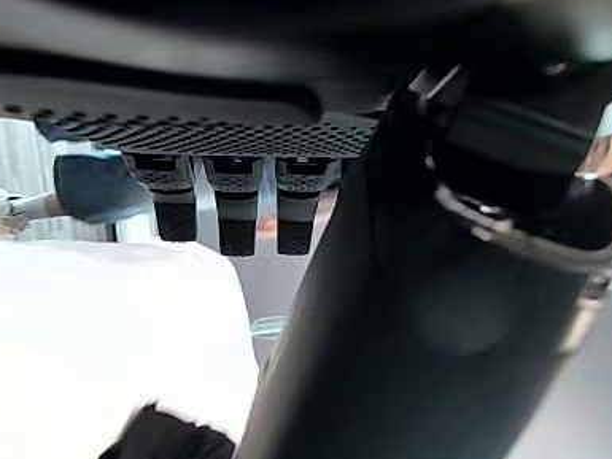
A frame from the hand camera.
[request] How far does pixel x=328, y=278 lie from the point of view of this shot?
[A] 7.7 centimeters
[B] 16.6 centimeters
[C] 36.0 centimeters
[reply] A
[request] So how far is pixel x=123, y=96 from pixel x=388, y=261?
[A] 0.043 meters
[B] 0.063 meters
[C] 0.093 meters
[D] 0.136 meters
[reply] A
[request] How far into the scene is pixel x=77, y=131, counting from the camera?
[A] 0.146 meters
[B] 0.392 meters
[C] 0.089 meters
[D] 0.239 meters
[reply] C
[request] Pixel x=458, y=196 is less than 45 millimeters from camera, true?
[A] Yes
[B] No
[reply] B
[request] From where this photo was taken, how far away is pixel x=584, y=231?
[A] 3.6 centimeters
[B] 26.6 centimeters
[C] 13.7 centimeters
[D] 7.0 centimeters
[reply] D
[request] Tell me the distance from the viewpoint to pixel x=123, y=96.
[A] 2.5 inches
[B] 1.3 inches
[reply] A
